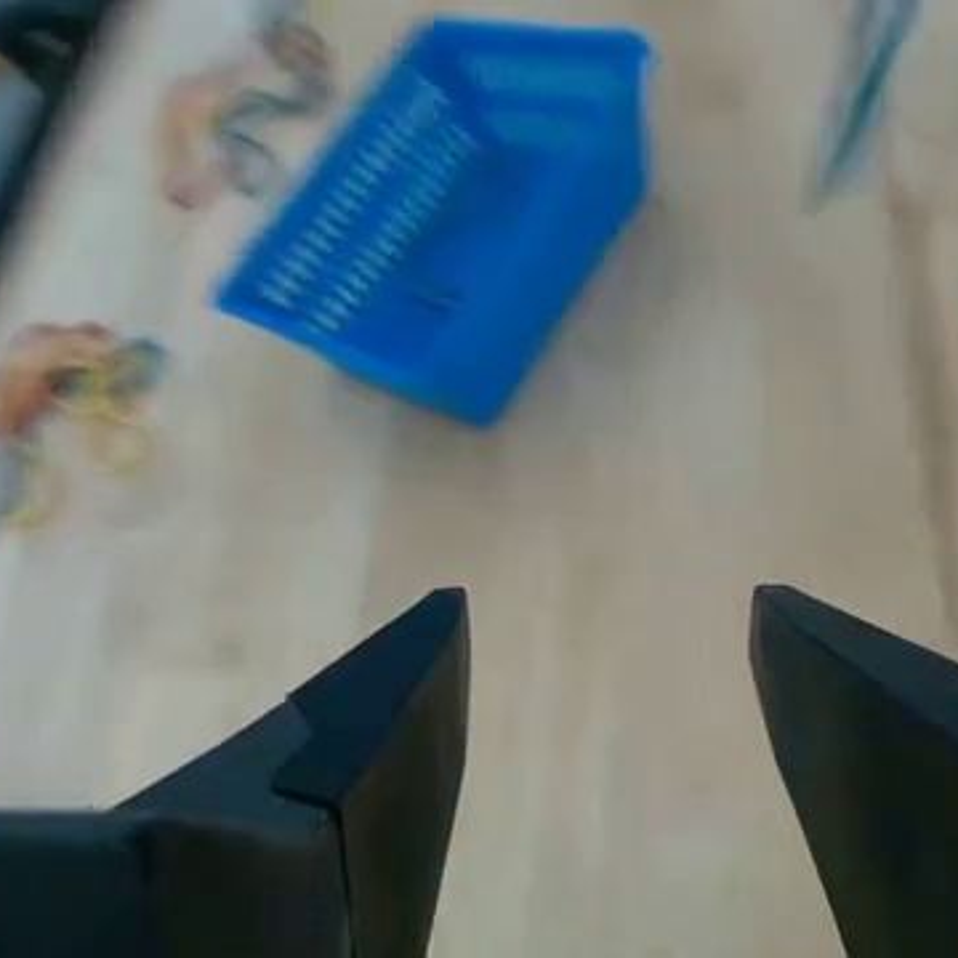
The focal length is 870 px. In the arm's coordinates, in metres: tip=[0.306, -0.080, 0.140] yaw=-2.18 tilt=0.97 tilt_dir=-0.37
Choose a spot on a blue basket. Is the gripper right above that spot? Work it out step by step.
Blue basket: pixel (421, 262)
Spot straight below the gripper: (744, 846)
Gap right in the picture ≈ -0.099 m
Gap up in the picture ≈ 0.233 m
Picture right, in the arm's axes = (cos(yaw), sin(yaw)) = (cos(-2.18), sin(-2.18)) = (-0.572, -0.820)
Picture up, in the arm's axes = (-sin(yaw), cos(yaw)) = (0.820, -0.572)
Move = gap right * picture right + gap up * picture up = -0.099 * (-0.572, -0.820) + 0.233 * (0.820, -0.572) = (0.248, -0.052) m
Goal = tip + move = (0.306, -0.080) + (0.248, -0.052) = (0.554, -0.132) m
Distance to move = sqrt(0.248^2 + (-0.052)^2) = 0.253 m
Lined up (within 0.02 m)? 0.253 >= 0.02, so no
